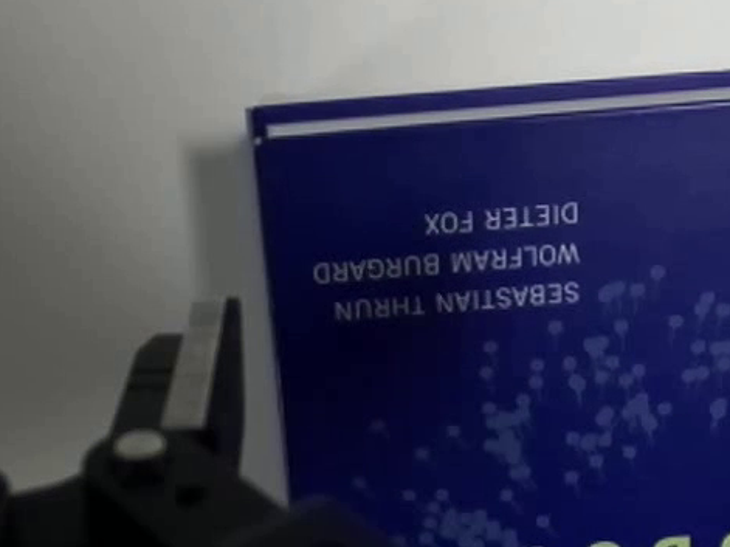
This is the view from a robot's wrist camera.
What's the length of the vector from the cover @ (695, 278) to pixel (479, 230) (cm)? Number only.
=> 5.3
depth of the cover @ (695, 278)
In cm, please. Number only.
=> 25.5
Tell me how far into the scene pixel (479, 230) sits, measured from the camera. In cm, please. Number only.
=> 24.7
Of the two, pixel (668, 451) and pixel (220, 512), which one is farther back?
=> pixel (668, 451)
